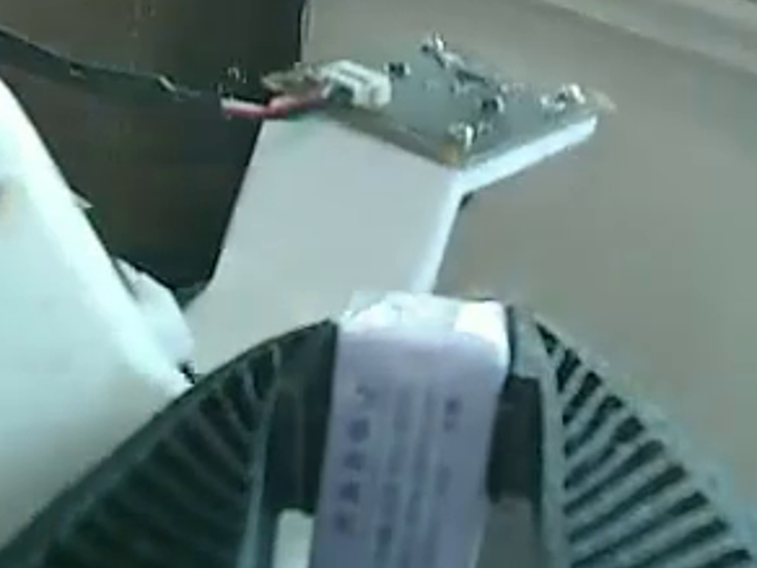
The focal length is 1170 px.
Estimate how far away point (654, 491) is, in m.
0.098
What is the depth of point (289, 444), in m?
0.110
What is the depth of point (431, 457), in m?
0.114
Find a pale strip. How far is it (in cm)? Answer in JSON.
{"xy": [392, 543], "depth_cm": 11.4}
